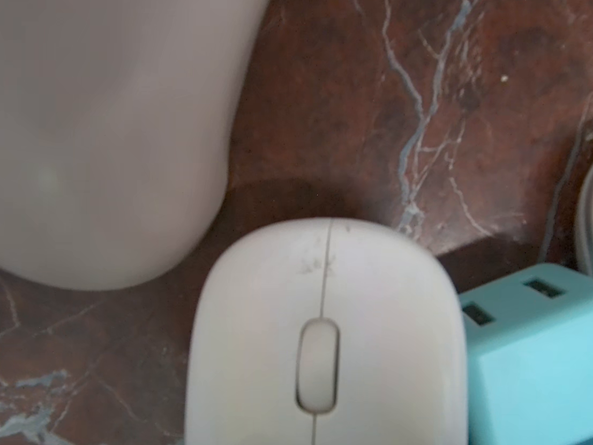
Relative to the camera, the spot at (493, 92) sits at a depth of eighty-nine millimetres.
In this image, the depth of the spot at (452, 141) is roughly ninety millimetres.
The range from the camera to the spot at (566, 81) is eighty-nine millimetres.
